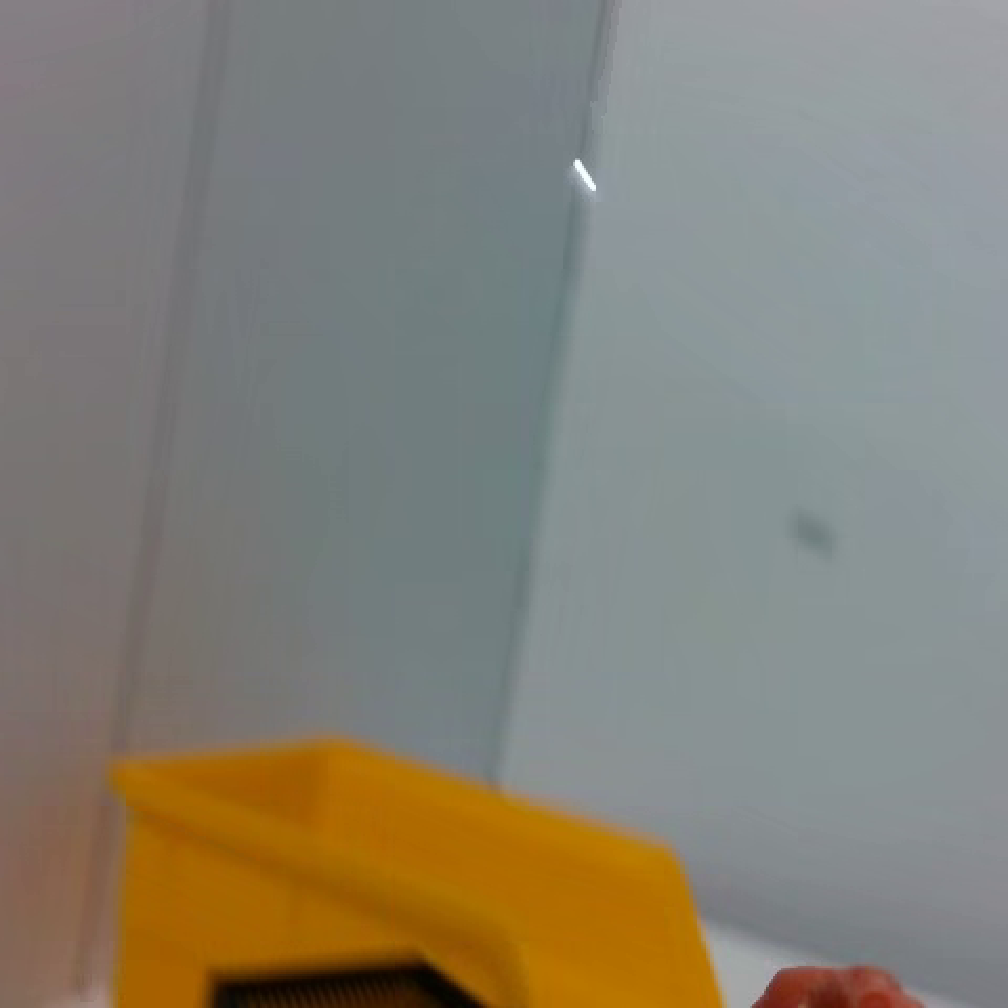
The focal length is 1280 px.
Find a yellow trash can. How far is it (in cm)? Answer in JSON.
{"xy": [326, 872], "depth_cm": 44.1}
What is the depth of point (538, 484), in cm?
92.9
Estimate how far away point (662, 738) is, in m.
0.914
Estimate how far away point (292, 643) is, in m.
0.681
